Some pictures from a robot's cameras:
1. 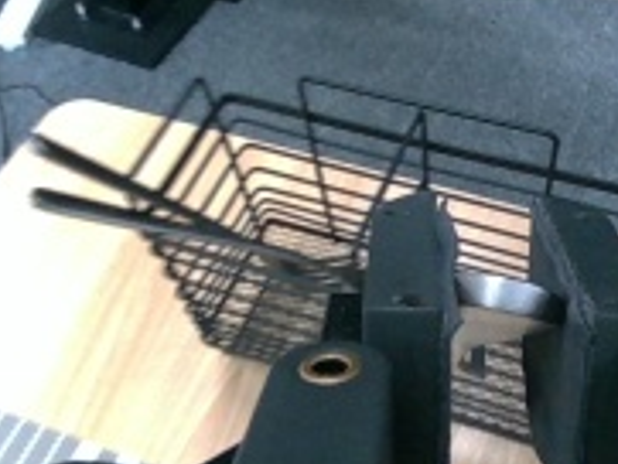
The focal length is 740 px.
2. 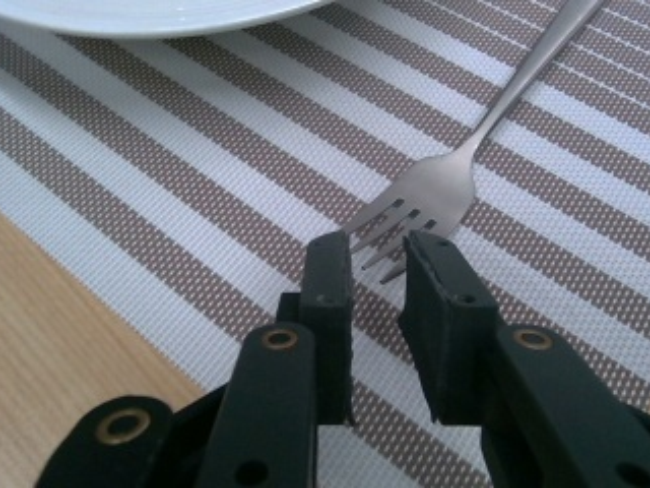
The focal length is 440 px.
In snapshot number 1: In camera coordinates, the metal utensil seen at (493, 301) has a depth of 94 millimetres.
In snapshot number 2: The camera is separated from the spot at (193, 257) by 133 millimetres.
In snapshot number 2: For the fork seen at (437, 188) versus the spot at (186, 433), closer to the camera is the spot at (186, 433).
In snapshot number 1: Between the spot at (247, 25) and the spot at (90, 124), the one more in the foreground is the spot at (90, 124).
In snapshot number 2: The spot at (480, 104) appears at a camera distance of 153 millimetres.
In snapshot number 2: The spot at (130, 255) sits 134 millimetres from the camera.
